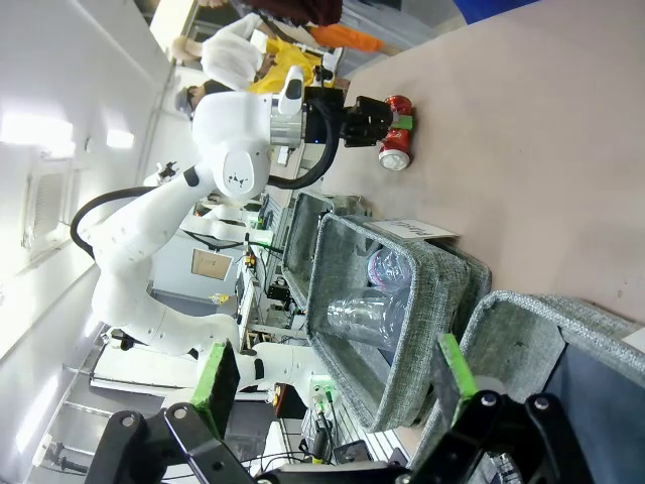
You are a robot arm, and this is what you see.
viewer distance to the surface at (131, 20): 297.0 cm
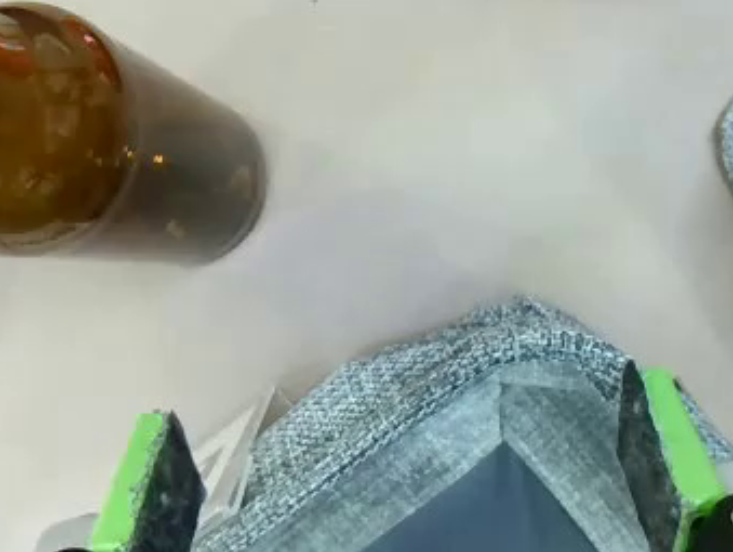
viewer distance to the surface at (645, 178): 23.3 cm
